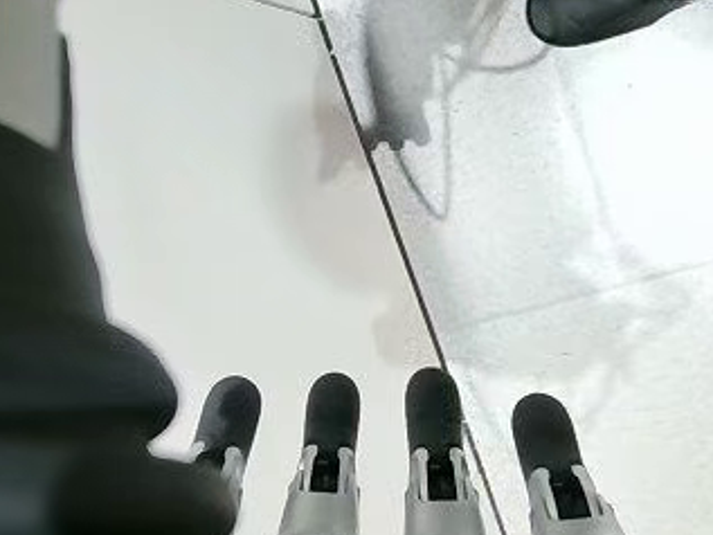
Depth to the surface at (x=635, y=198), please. 58.8 cm.
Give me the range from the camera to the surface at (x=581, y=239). 60.6 cm.
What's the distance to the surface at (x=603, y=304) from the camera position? 61.6 cm.
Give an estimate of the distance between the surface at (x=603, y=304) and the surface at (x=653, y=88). 18.3 cm.
